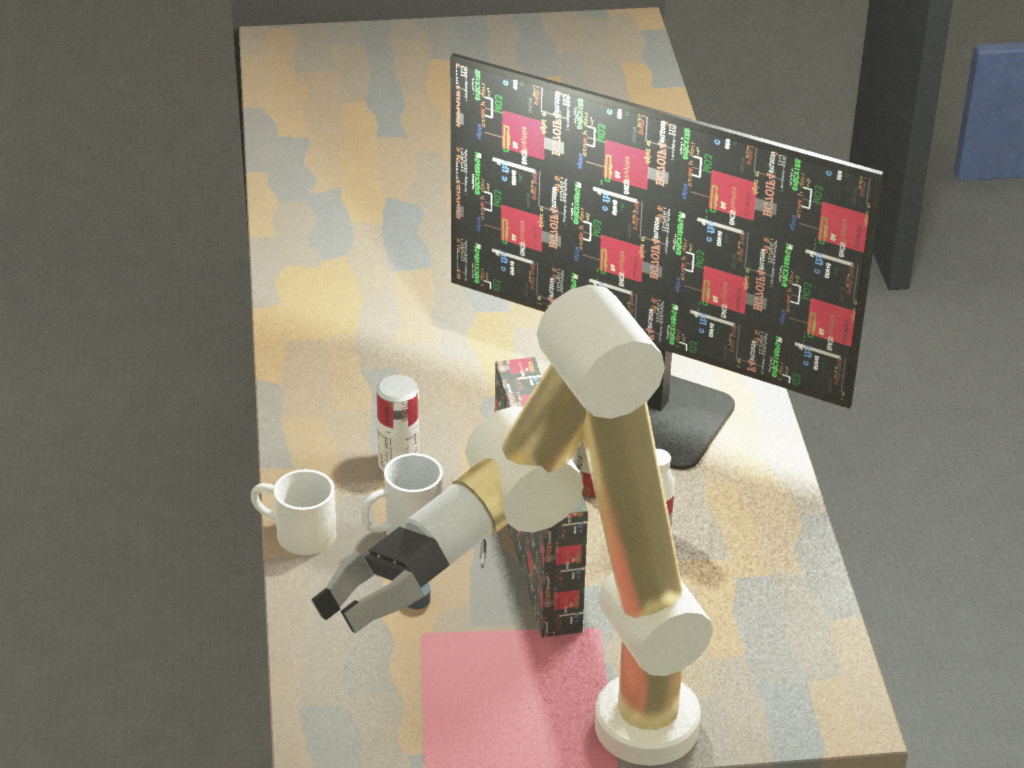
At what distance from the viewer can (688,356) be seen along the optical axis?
293.7cm

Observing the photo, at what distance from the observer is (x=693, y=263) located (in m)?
2.845

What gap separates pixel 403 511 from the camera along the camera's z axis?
278.8cm

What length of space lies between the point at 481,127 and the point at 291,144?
729 mm

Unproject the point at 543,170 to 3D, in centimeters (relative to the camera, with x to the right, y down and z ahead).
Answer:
(4.0, -27.0, 287.2)

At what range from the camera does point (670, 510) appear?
2.800 m

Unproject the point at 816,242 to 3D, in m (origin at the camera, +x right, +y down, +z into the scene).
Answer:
(0.368, -0.171, 2.738)

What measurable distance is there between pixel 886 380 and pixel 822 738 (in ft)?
6.113

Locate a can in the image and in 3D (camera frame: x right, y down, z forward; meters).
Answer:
[397, 418], at (-0.145, 0.044, 2.862)

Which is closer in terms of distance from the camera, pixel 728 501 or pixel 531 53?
pixel 728 501

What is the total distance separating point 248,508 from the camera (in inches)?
159.77

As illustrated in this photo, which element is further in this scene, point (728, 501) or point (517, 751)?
point (728, 501)

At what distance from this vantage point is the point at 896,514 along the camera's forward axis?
4069 millimetres

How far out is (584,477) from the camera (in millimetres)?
2883

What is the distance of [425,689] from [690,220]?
666mm

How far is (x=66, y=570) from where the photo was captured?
3.928 meters

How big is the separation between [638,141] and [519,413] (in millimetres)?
589

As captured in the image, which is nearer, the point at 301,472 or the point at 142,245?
the point at 301,472
